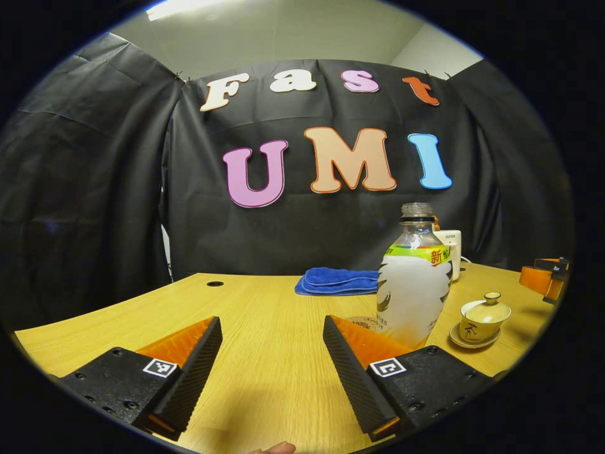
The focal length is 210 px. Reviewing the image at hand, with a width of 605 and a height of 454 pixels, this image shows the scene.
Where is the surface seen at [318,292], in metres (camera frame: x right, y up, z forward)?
(0.043, -0.182, 0.475)

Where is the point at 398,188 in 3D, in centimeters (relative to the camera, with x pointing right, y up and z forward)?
(40.0, 17.8, 75.2)

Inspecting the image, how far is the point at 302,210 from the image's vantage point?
760 millimetres

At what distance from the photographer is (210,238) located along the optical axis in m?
0.74

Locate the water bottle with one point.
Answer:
(413, 277)

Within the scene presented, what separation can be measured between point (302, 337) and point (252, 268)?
51.6 cm

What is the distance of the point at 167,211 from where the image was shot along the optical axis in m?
0.68

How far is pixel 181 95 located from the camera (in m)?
0.70

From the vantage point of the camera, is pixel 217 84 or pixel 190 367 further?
pixel 217 84

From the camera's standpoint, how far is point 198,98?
0.74 meters

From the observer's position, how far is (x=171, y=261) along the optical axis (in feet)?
2.18

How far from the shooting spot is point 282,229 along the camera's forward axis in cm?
75.7

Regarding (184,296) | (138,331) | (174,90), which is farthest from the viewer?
(174,90)

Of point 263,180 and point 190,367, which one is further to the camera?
point 263,180

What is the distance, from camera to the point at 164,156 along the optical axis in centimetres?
67.3

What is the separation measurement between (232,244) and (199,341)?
0.69m

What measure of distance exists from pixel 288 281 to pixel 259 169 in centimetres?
49.8

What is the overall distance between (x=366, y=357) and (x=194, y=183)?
82.9 cm
